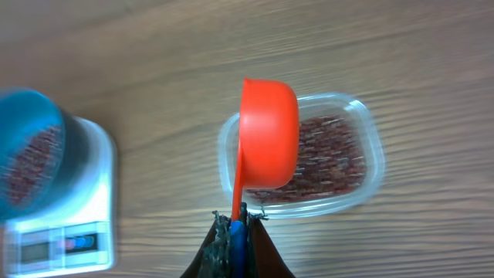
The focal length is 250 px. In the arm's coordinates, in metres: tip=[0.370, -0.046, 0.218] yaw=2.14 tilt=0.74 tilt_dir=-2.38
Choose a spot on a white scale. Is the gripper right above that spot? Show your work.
White scale: at (59, 243)
Going straight down, the gripper lands at: (278, 219)
Error right in the image ≈ -0.299 m
Error up in the image ≈ -0.034 m
Image right, in the arm's axes = (cos(yaw), sin(yaw)) = (cos(2.14), sin(2.14)) = (-0.539, 0.842)
Image up, in the arm's axes = (-sin(yaw), cos(yaw)) = (-0.842, -0.539)
Move = error right × image right + error up × image up = -0.299 × (-0.539, 0.842) + (-0.034) × (-0.842, -0.539) = (0.190, -0.233) m
Target = tip + move = (0.370, -0.046) + (0.190, -0.233) = (0.560, -0.279) m
Length of the move = √(0.190² + (-0.233)²) = 0.301 m
Lined up (within 0.02 m)? 0.301 ≥ 0.02, so no
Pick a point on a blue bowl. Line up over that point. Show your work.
Blue bowl: at (29, 113)
Going straight down, the gripper lands at: (278, 219)
Error right in the image ≈ -0.341 m
Error up in the image ≈ 0.140 m
Image right, in the arm's axes = (cos(yaw), sin(yaw)) = (cos(2.14), sin(2.14)) = (-0.539, 0.842)
Image up, in the arm's axes = (-sin(yaw), cos(yaw)) = (-0.842, -0.539)
Move = error right × image right + error up × image up = -0.341 × (-0.539, 0.842) + 0.140 × (-0.842, -0.539) = (0.066, -0.363) m
Target = tip + move = (0.370, -0.046) + (0.066, -0.363) = (0.436, -0.409) m
Length of the move = √(0.066² + (-0.363)²) = 0.369 m
Lined up already (within 0.02 m)? 0.369 ≥ 0.02, so no
